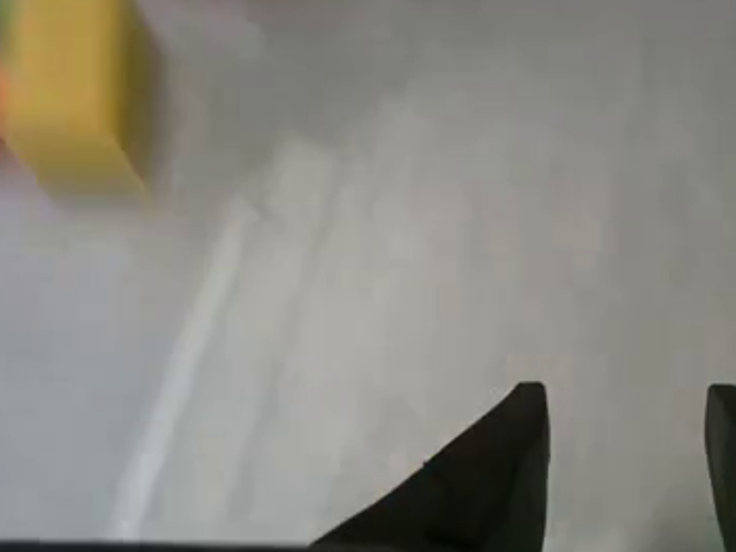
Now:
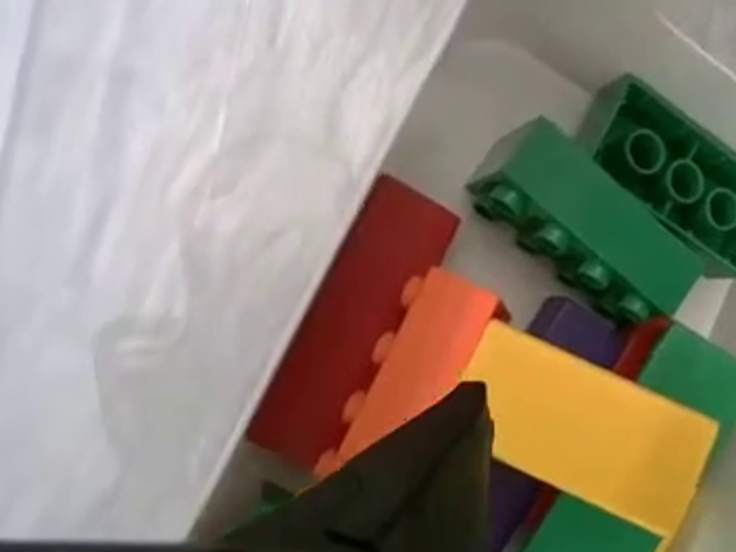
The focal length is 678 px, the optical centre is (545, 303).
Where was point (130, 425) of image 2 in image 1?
out of view
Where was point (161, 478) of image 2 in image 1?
out of view
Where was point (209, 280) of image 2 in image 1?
out of view
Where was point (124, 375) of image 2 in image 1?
out of view
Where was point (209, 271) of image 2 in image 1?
out of view
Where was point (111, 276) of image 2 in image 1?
out of view
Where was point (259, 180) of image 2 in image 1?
out of view
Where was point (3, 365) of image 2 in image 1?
out of view
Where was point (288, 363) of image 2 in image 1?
out of view
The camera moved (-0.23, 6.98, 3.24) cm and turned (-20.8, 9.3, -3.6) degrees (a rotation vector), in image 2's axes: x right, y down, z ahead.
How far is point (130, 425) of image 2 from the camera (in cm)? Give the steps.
In image 1: out of view, so can't triangulate
Depth ≈ 17.1 cm
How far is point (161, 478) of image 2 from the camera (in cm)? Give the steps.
In image 1: out of view, so can't triangulate
Depth ≈ 17.4 cm
